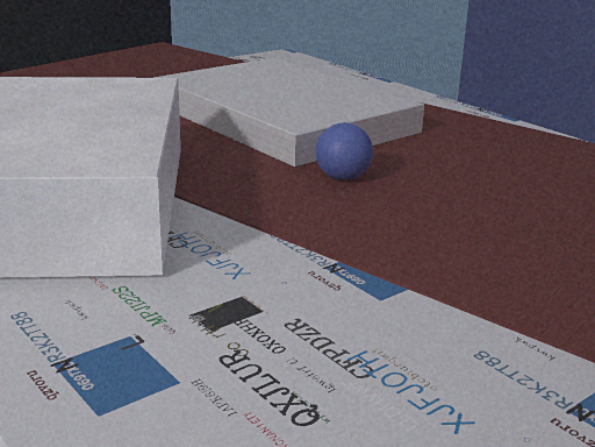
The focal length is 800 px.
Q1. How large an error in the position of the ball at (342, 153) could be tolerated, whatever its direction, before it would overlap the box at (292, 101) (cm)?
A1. 1.6 centimetres

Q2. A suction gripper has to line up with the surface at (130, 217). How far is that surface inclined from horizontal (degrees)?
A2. 90 deg

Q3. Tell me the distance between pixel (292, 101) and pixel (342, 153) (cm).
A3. 12.6 centimetres

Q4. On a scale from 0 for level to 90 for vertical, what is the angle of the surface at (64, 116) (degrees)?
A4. 0 deg

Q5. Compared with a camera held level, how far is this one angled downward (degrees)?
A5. 25 deg

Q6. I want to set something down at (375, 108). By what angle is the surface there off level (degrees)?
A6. 1 deg

